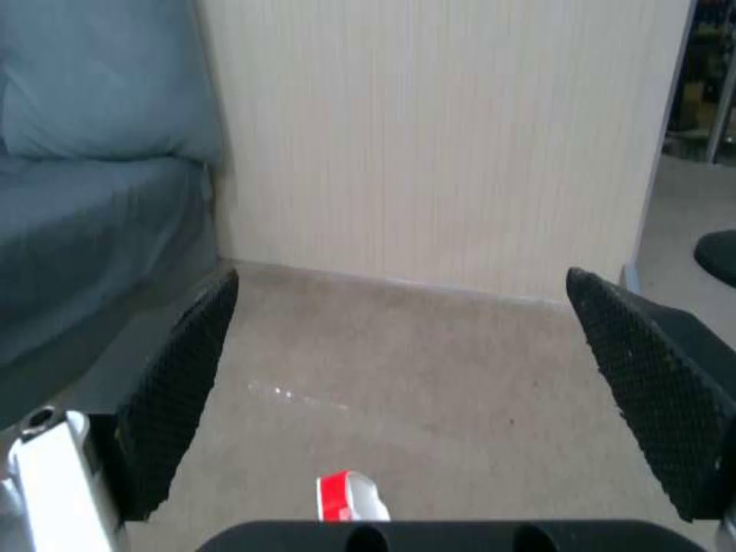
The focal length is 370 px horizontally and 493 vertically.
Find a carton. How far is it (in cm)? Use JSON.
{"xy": [349, 496], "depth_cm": 58.4}
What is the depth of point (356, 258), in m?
1.168
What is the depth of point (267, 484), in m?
0.640
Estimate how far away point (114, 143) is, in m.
1.039
